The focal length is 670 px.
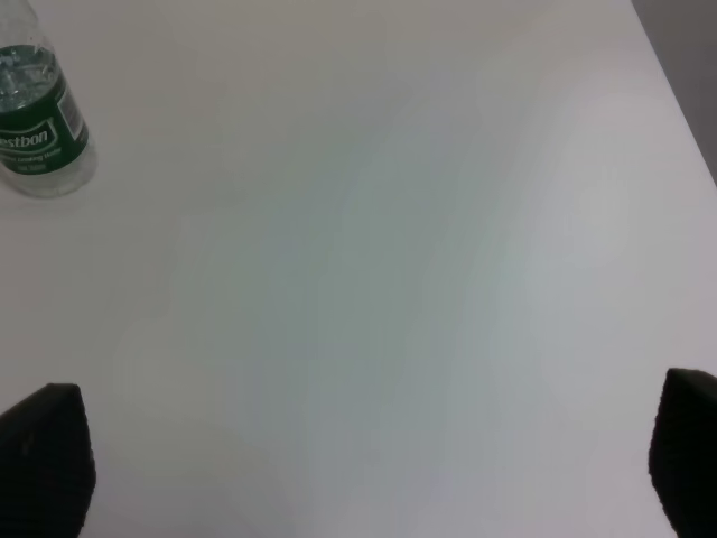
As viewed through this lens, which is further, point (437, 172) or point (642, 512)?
point (437, 172)

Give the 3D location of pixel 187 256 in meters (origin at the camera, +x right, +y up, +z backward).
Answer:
(-0.097, 0.010, -0.388)

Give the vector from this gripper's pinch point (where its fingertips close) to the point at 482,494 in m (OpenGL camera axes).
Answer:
(0.056, -0.075, -0.206)

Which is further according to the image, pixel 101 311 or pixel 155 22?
pixel 155 22

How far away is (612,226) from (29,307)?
0.343 meters

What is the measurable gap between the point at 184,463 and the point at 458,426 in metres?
0.136

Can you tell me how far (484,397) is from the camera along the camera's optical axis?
35.4cm

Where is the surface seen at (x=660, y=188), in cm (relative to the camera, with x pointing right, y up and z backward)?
(19.9, 5.5, -44.6)

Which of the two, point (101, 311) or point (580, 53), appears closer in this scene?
point (101, 311)

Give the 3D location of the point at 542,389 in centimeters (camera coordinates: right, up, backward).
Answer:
(9.9, -6.2, -35.9)

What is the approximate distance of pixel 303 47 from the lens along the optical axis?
1.640 ft

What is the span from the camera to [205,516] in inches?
12.30

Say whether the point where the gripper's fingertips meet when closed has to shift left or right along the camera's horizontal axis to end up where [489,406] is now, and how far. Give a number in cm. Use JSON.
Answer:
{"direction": "right", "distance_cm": 6.5}

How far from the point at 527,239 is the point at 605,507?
0.161 meters

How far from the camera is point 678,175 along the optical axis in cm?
45.4

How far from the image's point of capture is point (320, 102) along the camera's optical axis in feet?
1.533

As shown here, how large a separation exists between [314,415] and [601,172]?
0.255m

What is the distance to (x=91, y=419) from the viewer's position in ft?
1.093

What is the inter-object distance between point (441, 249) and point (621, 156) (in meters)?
0.153

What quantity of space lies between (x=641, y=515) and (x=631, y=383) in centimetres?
6.9

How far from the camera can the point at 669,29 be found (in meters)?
0.662

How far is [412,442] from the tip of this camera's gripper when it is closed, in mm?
226

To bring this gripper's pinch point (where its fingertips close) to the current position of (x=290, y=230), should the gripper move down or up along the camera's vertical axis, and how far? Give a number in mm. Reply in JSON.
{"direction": "up", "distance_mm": 56}

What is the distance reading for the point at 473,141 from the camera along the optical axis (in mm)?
459

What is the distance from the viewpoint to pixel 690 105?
2.360 ft
